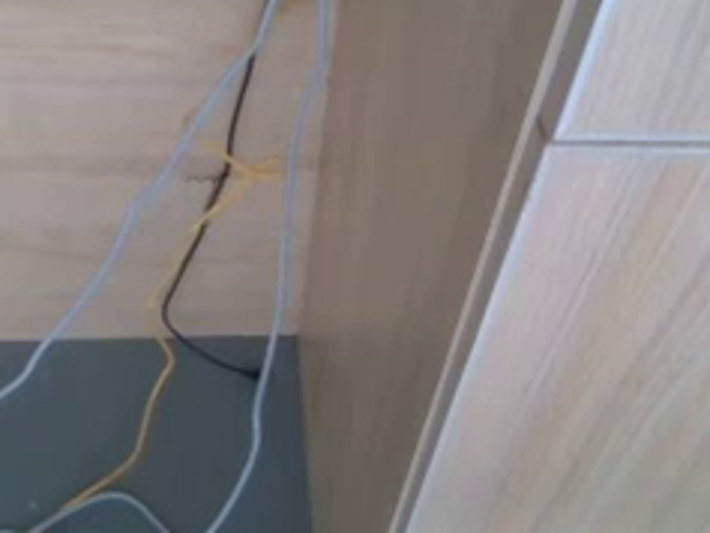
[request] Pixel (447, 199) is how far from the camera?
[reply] 21.2 in
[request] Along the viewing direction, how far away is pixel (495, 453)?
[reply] 23.5 in
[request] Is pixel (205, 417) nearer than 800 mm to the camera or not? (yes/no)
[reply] no
